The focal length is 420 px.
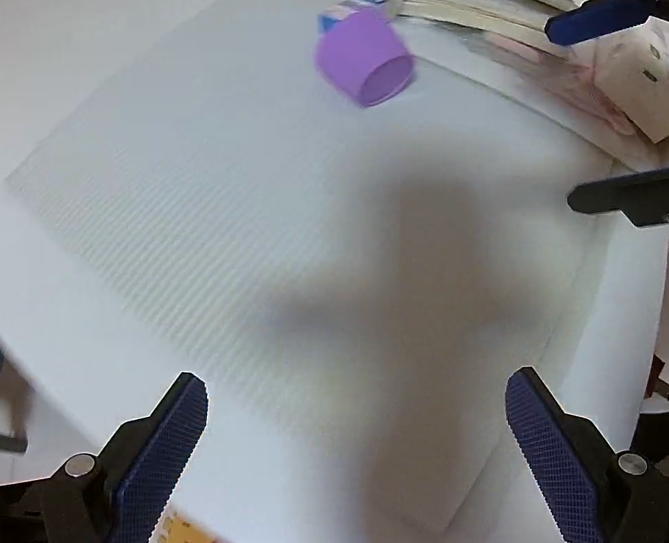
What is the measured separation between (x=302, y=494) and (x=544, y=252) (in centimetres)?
21.5

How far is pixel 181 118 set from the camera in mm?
304

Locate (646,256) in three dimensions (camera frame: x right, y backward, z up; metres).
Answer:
(0.241, -0.262, 0.012)

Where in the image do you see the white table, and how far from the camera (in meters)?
(83, 75), 0.335 meters

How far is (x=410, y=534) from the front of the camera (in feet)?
0.636

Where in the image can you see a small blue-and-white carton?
(351,7)

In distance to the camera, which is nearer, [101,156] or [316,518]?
[316,518]

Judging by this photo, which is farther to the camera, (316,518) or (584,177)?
(584,177)

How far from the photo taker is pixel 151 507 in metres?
0.076

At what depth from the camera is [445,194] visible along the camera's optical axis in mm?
277

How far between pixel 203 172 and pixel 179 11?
0.249 meters

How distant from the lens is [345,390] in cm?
22.5

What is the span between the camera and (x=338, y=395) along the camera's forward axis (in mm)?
224

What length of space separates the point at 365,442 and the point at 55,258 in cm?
24.1

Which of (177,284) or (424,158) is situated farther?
(424,158)

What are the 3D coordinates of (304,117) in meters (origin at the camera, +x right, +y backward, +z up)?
(-0.023, -0.304, 0.116)

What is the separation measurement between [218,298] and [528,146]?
256 millimetres

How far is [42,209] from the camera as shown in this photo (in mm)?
270

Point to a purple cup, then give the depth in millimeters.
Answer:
[366,59], 272 millimeters

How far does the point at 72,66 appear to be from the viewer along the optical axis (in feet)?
1.126
